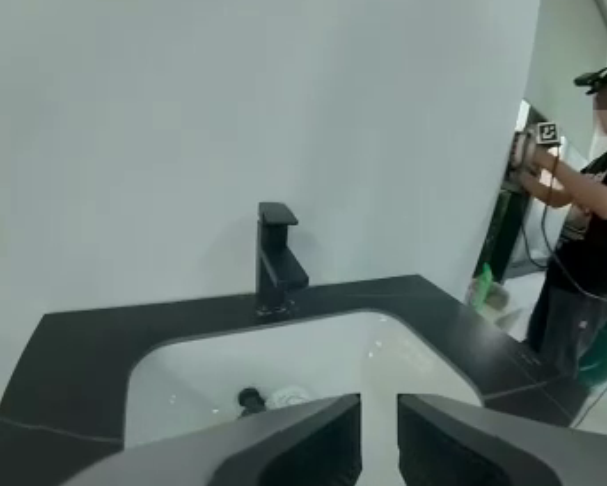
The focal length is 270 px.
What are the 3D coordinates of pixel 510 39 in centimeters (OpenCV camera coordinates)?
(50.0, -57.3, 48.8)

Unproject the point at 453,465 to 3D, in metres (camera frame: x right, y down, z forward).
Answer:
(0.041, 0.067, 0.055)

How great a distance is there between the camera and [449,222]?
62.9cm

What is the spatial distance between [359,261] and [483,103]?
51.1 cm

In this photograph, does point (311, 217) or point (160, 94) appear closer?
point (160, 94)

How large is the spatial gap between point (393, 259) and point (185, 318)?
44.3cm

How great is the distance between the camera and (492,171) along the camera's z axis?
62.2cm

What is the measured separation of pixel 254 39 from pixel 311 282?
17.06 inches

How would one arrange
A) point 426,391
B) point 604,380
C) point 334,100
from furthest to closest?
point 604,380 → point 334,100 → point 426,391

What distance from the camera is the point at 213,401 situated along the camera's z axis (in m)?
0.383

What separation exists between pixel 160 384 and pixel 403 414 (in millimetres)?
362

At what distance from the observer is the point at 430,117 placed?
1.664 feet

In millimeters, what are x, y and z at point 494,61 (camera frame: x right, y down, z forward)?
(443, -484, 500)

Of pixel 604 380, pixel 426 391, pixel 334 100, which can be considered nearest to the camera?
pixel 426 391

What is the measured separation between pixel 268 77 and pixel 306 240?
0.283m

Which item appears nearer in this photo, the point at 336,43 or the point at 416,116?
the point at 336,43

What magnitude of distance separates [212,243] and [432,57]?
1.830 feet

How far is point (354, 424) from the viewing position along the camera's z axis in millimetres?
90

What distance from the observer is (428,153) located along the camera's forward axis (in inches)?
21.11

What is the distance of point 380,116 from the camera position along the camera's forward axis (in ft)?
1.557

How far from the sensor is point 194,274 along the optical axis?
46.2cm

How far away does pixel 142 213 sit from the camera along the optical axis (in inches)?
15.84

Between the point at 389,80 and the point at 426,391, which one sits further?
the point at 389,80
